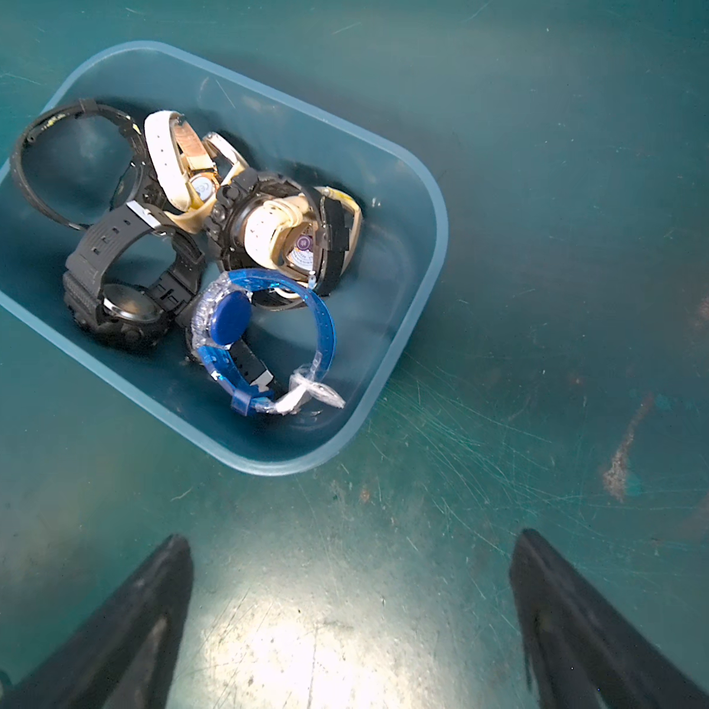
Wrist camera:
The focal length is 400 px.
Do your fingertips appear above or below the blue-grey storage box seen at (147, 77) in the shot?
Below
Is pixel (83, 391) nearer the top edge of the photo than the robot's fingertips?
Yes
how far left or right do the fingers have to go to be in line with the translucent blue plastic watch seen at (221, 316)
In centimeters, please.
6.9 centimeters to the left
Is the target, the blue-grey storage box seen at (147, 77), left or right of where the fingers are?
Left
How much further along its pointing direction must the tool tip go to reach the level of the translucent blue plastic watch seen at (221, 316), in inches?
5.2 inches
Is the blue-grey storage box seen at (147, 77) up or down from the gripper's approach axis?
Up
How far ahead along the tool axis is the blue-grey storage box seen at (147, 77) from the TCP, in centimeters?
23.7 centimeters
